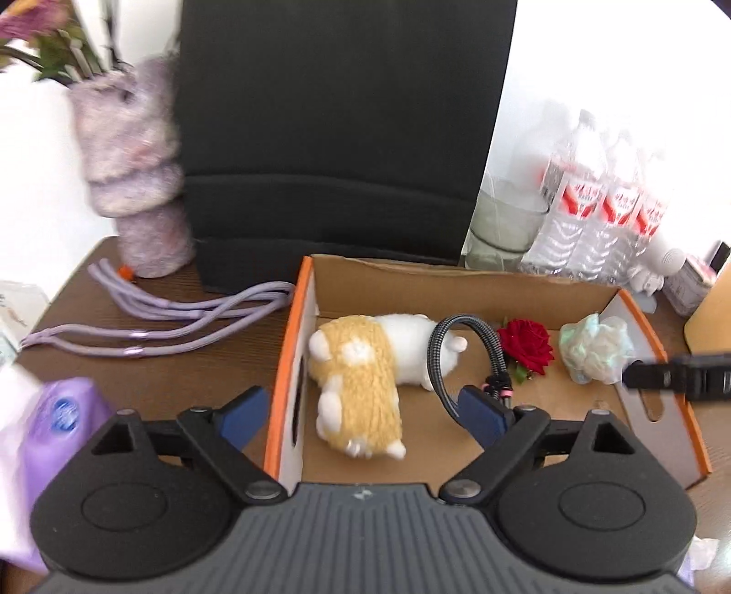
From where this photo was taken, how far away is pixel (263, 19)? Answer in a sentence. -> The camera is 172 mm from pixel (263, 19).
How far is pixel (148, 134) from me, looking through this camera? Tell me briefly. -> 232 mm.
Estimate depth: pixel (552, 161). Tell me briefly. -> Maybe 320 mm.
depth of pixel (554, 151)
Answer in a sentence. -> I'd say 314 mm.
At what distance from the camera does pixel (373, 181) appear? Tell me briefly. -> Roughly 258 mm from the viewpoint.
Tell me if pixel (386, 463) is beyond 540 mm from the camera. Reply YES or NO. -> NO
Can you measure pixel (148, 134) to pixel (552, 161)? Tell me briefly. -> Around 415 mm.
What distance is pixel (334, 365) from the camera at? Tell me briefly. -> Roughly 222 mm from the viewpoint.
